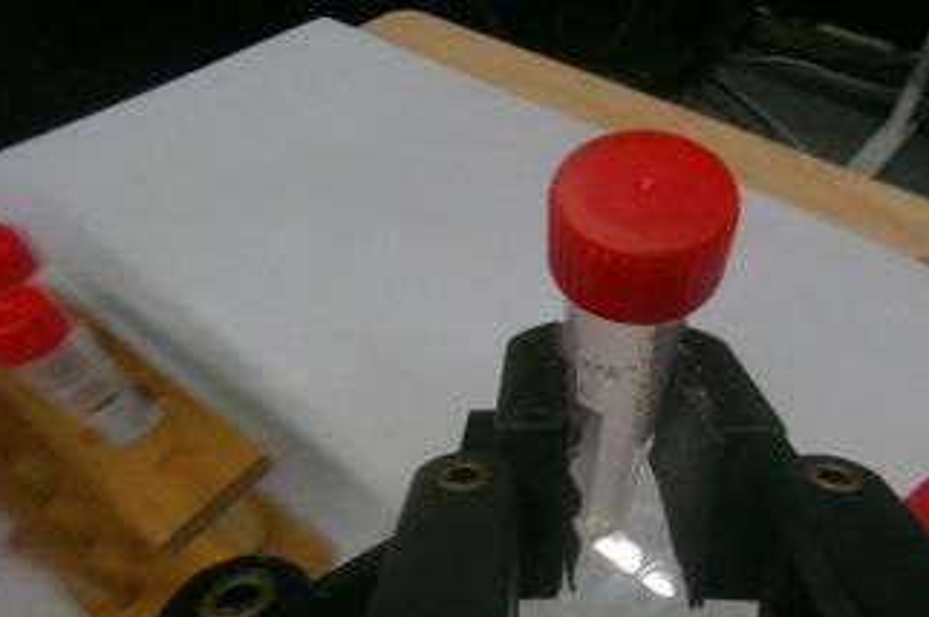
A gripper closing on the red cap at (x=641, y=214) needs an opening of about 0.6 inches.
